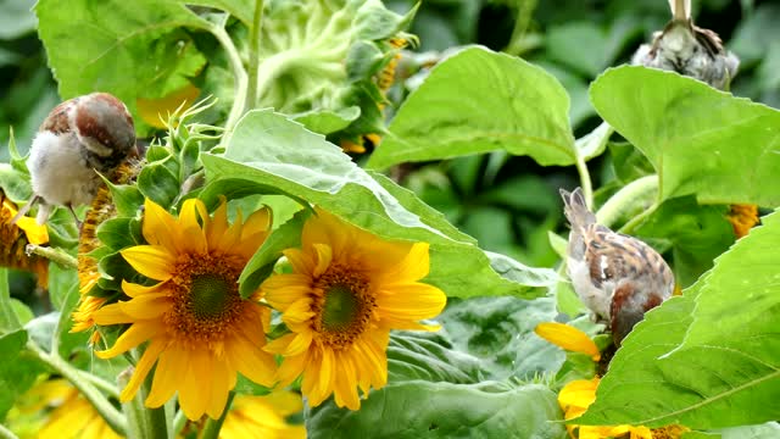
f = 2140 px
[request] How far are the brown sparrow perched on stem seen at (x=613, y=270) and the large yellow sunflower seen at (x=193, y=307) from each other? (Unit: metres) No need to be exact. Digits only.
[reply] 0.3
[request] What distance is the large yellow sunflower seen at (x=193, y=307) from the camera at? (Unit: metres) No need to be exact. Digits only.
[reply] 1.3
[request] between the spot at pixel (x=708, y=128) and the large green leaf seen at (x=354, y=200) which is further from camera
[reply] spot at pixel (x=708, y=128)
[request] Measure the spot at pixel (x=328, y=261) to the large green leaf seen at (x=354, y=200), straight line. (Unit: metres) No need to be exact. Digits only.
[reply] 0.1
[request] Depth check: which is nearer the camera, the spot at pixel (x=113, y=340) or the spot at pixel (x=338, y=77)?
[reply] spot at pixel (x=113, y=340)
